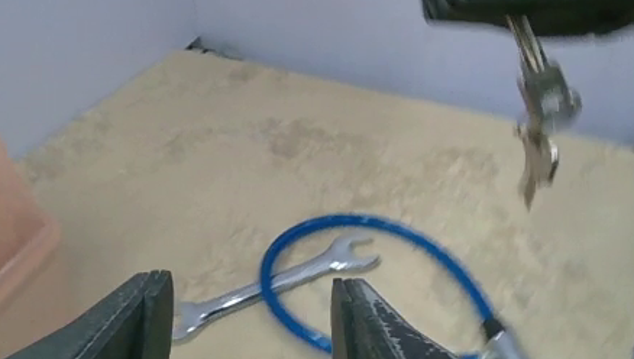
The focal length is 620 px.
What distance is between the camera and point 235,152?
752 millimetres

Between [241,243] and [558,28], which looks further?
[241,243]

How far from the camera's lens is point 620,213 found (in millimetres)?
644

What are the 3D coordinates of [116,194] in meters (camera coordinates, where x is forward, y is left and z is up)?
(0.700, 0.230, -0.017)

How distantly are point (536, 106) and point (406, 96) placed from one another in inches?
26.07

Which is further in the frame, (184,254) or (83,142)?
(83,142)

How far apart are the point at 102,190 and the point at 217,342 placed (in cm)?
27.0

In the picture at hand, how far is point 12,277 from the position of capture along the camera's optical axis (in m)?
0.453

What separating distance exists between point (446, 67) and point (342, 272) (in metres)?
0.375

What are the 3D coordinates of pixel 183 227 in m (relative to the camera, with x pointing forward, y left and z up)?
(0.651, 0.142, -0.051)

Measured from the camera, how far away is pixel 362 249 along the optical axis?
0.614m

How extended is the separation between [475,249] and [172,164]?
0.361 m

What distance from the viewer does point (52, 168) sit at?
29.22 inches

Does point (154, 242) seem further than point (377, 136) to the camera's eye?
No

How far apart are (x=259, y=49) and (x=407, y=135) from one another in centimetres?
33.3

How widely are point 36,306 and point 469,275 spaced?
37.4 cm

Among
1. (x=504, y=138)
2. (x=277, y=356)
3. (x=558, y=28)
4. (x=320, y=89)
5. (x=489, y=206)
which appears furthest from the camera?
(x=320, y=89)

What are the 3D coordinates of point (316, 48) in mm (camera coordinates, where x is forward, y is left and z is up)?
(928, 2, 194)

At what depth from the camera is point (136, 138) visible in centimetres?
78.8

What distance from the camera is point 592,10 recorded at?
0.633ft

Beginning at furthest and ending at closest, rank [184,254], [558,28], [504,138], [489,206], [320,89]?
1. [320,89]
2. [504,138]
3. [489,206]
4. [184,254]
5. [558,28]

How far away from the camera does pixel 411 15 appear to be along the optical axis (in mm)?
820

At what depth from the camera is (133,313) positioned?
110 mm
